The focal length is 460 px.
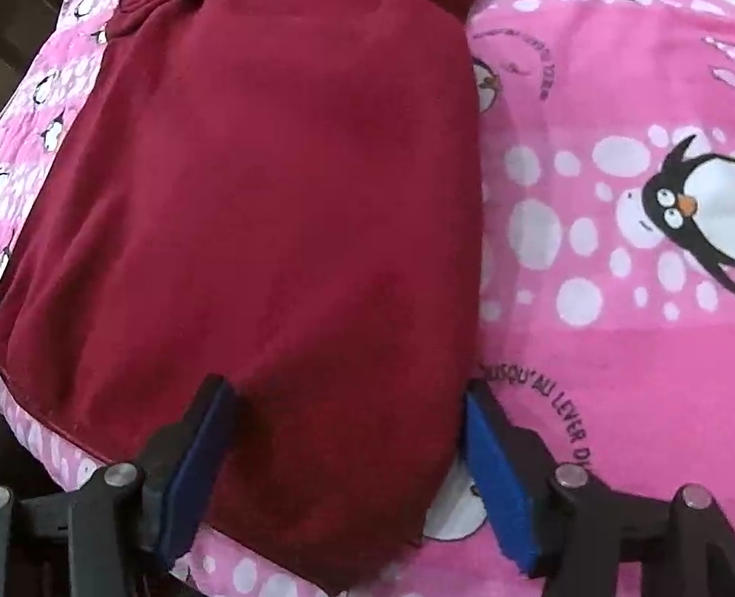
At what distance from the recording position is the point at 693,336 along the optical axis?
0.099 meters

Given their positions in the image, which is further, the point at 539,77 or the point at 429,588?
the point at 539,77

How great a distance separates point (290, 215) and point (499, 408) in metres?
0.096

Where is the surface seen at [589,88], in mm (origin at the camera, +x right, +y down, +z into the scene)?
(80, -73, 134)

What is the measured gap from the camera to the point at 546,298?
0.122 metres

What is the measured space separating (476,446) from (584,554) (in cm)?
4.5

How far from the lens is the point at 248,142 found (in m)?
0.175

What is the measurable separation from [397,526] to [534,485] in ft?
0.157

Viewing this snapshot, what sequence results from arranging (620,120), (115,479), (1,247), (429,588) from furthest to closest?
(1,247)
(620,120)
(429,588)
(115,479)

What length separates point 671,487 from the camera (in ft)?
0.291

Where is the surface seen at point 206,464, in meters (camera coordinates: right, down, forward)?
(-0.036, 0.038, 0.094)

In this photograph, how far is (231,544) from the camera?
0.136m

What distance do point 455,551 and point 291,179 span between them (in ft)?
0.439

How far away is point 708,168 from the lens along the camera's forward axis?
4.27 inches

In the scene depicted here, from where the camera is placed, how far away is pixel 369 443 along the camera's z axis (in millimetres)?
117

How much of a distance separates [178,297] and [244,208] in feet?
0.141

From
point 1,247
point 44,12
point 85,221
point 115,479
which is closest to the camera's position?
point 115,479

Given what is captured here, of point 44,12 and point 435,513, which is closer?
point 435,513

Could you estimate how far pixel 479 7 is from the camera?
17.6 cm

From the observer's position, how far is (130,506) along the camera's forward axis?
70 millimetres

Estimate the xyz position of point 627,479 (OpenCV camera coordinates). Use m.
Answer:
(0.067, 0.047, 0.096)

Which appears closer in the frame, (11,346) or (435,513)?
(435,513)

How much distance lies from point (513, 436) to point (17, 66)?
177.5 centimetres
